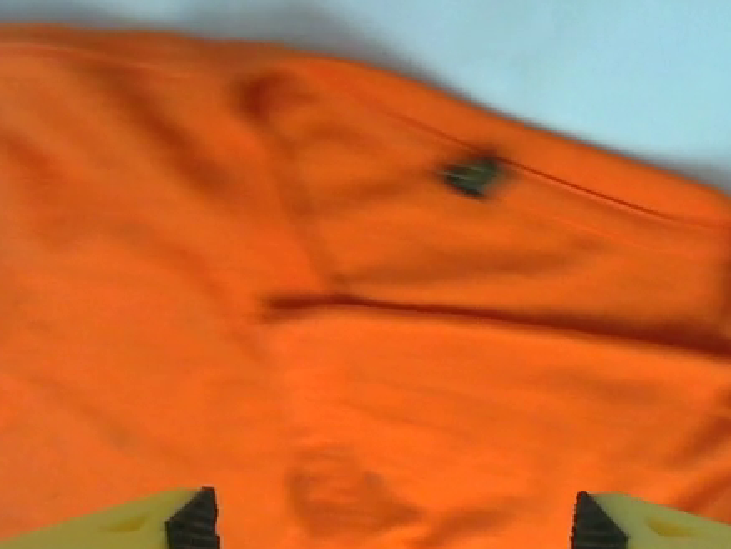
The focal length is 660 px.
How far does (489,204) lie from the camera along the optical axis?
19.1 cm

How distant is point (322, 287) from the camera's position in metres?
0.225

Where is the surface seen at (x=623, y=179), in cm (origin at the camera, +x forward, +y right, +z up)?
(17.3, 6.9, 2.5)

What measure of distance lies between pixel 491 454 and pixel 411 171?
0.103 metres

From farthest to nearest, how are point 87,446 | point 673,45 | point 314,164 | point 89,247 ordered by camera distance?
point 87,446 > point 89,247 > point 314,164 > point 673,45

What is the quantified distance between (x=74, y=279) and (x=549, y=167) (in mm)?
195

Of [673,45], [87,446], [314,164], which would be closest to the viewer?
[673,45]

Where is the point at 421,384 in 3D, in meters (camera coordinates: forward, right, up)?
(0.226, 0.019, -0.038)

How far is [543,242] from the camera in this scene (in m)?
0.190

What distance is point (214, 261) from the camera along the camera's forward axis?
238mm

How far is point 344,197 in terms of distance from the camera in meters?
0.209

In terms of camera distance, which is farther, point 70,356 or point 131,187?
point 70,356

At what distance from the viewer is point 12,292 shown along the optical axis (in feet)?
0.957

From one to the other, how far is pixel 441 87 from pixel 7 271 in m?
0.210

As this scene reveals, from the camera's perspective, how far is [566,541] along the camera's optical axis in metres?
0.228

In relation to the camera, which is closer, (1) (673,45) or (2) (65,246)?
(1) (673,45)

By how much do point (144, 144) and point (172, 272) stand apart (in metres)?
0.048

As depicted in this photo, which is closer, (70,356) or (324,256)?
(324,256)

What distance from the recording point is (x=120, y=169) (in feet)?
0.774

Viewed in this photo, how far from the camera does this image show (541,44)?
170mm

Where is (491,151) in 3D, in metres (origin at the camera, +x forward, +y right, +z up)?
(0.185, 0.036, 0.035)

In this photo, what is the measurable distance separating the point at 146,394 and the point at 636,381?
19.8 centimetres

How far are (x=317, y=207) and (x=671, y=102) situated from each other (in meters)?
0.107
